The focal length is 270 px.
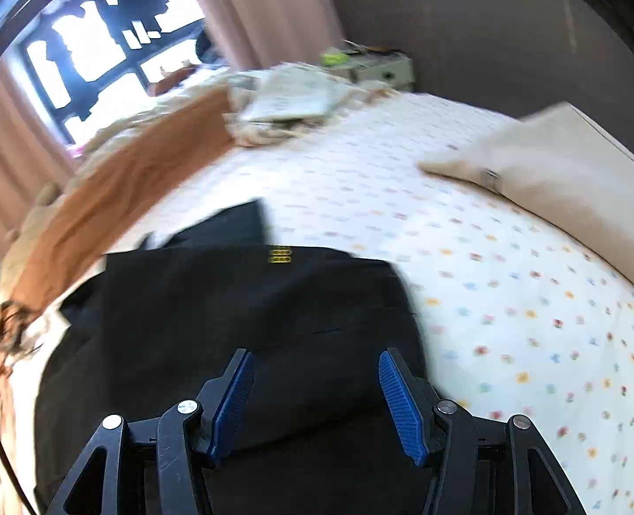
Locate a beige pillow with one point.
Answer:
(553, 172)

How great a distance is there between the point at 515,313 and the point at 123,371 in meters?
0.32

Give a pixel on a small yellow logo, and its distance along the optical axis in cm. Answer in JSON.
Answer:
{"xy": [280, 254], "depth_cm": 22.1}

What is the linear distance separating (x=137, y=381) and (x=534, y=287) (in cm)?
33.1

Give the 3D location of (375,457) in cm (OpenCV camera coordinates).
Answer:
(3.4, 11.2, 12.0)

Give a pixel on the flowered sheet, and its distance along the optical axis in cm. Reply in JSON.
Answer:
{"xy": [509, 291], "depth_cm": 17.1}

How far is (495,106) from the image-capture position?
3.185 ft

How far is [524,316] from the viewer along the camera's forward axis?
0.15 meters

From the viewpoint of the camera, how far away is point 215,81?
66.4 cm

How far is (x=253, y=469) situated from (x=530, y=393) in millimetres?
189

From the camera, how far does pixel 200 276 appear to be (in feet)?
0.70

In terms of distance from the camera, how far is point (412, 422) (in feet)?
0.21

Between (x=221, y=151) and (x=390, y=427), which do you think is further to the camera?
(x=221, y=151)

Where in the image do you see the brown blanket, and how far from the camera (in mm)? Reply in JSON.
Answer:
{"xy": [127, 194], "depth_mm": 538}

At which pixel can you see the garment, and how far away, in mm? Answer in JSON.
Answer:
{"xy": [246, 313], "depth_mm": 189}

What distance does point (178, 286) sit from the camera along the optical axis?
208 millimetres

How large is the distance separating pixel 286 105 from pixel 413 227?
0.45 m

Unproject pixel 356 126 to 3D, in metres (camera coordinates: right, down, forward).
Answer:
(0.071, -0.240, 0.448)

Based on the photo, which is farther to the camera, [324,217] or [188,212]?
[188,212]

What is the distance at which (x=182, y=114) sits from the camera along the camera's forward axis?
0.59m

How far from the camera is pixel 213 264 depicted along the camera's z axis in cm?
21.8

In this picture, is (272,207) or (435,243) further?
(272,207)
